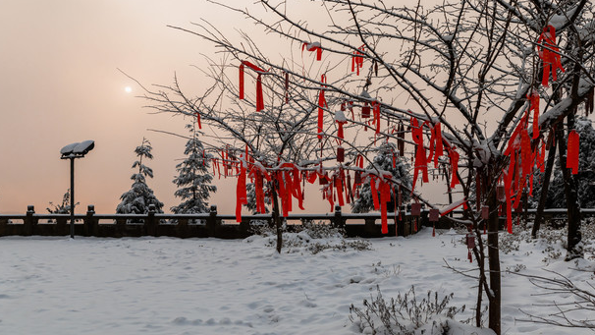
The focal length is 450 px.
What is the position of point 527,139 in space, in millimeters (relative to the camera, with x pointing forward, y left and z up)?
(3445, -1760, 210)

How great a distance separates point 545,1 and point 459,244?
32.3 ft

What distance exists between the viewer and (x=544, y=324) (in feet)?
18.4

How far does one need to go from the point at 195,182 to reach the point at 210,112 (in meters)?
19.0

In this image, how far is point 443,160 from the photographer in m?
4.90

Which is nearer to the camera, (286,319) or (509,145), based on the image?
(509,145)

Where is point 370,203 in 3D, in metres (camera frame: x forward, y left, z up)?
(30.79, -5.01, -2.49)

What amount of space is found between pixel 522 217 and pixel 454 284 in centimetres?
1394

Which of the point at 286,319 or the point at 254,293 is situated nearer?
the point at 286,319

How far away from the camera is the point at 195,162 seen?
1164 inches

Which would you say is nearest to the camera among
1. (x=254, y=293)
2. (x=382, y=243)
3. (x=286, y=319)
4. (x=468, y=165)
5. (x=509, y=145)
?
(x=509, y=145)

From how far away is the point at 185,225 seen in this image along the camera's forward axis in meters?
18.8

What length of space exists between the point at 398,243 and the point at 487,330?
11.7 metres

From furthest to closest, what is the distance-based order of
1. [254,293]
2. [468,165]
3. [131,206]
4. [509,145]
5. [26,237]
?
[131,206] → [26,237] → [254,293] → [468,165] → [509,145]

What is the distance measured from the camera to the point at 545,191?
1167 cm

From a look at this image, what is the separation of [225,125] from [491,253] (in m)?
8.31

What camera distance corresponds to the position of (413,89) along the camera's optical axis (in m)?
4.25

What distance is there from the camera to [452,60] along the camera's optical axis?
173 inches

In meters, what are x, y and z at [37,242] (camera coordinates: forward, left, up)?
(17.75, 10.33, -2.97)

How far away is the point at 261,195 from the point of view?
17.6 ft

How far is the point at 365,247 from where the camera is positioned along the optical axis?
13621mm

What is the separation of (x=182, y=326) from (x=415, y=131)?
4261mm

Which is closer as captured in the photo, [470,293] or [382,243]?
[470,293]
